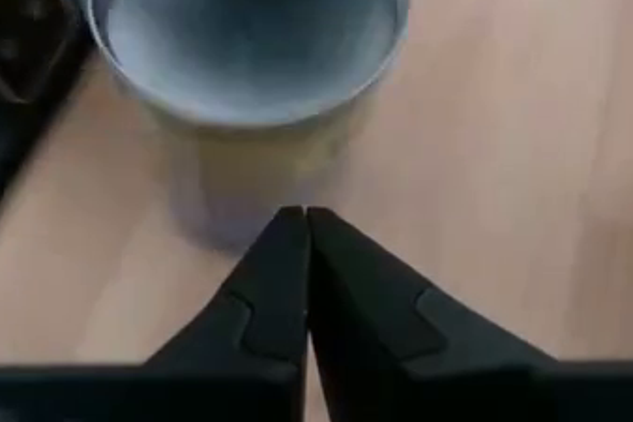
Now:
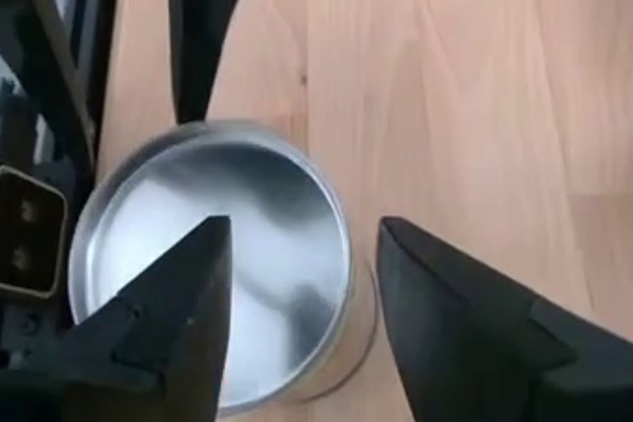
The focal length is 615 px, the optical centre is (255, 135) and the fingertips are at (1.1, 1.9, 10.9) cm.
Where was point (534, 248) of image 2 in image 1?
[535, 241]
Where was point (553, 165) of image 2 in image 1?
[579, 174]
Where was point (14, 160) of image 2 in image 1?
out of view
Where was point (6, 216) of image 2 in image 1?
[8, 2]
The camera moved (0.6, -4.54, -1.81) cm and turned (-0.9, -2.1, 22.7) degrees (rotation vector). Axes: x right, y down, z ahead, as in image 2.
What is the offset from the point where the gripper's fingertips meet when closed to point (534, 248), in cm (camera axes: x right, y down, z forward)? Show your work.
Match in image 1: (535, 241)
Lens distortion: small
Corrected for the turn = (535, 241) rotated by (0.9, 2.1, -22.7) degrees = (580, 111)
Disparity in y = 111 - 248 = -137 px
Pixels from centre = 111 - 135 = -24 px
Depth = (focal length * move down - pixels from centre * move ahead) / disparity = (615 * (-4.54) - (-24) * (-1.81)) / (-137) = (-2792.1 - 43.44) / (-137) = -2835.54 / (-137) = 20.7 cm
Right of the camera = (x - centre x) * depth / focal length = (534 - 255) * 20.7 / 615 = 9.4 cm
Down from the camera = (y - centre y) * depth / focal length = (248 - 135) * 20.7 / 615 = 3.8 cm
From the fingertips = (right, down, depth) - fingertips = (9.4, 3.8, 20.7) - (1.1, 1.9, 10.9) = (8.3, 1.9, 9.8) cm
Would the fingertips close on that exact spot? no
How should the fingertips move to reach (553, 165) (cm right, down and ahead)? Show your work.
Match in image 1: (579, 174)
Lens distortion: small
Corrected for the turn = (579, 174) rotated by (0.9, 2.1, -22.7) degrees = (596, 30)
Disparity in y = 30 - 165 = -135 px
Pixels from centre = 30 - 135 = -105 px
Depth = (focal length * move down - pixels from centre * move ahead) / disparity = (615 * (-4.54) - (-105) * (-1.81)) / (-135) = (-2792.1 - 190.05) / (-135) = -2982.15 / (-135) = 22.1 cm
Right of the camera = (x - centre x) * depth / focal length = (553 - 255) * 22.1 / 615 = 10.7 cm
Down from the camera = (y - centre y) * depth / focal length = (165 - 135) * 22.1 / 615 = 1.1 cm
From the fingertips = (right, down, depth) - fingertips = (10.7, 1.1, 22.1) - (1.1, 1.9, 10.9) = (9.6, -0.8, 11.2) cm
Would the fingertips close on that exact spot? no
